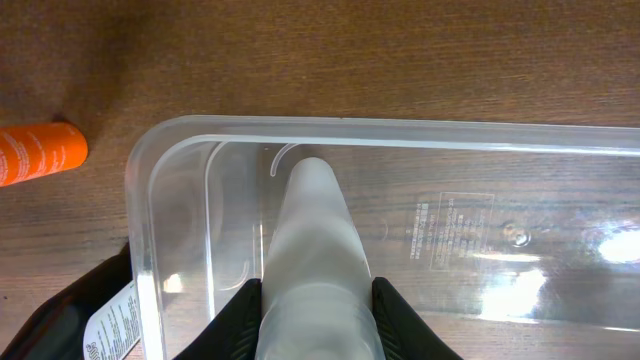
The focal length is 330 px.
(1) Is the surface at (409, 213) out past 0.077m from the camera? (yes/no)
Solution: Yes.
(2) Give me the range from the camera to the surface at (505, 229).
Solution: Around 0.185m.
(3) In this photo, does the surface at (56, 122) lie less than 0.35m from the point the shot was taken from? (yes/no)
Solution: Yes.
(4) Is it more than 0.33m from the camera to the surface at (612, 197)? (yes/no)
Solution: No.
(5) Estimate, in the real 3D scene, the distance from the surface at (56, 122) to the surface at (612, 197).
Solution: Around 0.312m.
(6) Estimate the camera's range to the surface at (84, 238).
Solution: Around 0.207m.
